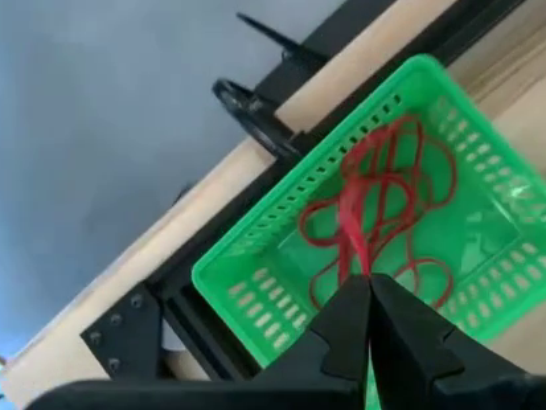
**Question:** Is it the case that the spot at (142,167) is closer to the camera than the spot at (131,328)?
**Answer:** no

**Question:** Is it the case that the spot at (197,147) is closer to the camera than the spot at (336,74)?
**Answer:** no

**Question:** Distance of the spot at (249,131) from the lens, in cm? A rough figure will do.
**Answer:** about 23 cm

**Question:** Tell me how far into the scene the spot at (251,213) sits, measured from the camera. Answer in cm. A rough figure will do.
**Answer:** about 20 cm

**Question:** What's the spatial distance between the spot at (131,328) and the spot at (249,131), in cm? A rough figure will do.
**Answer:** about 14 cm

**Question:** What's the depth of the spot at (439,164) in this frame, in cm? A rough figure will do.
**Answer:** about 22 cm

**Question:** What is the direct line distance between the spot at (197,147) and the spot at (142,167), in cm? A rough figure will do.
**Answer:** about 19 cm

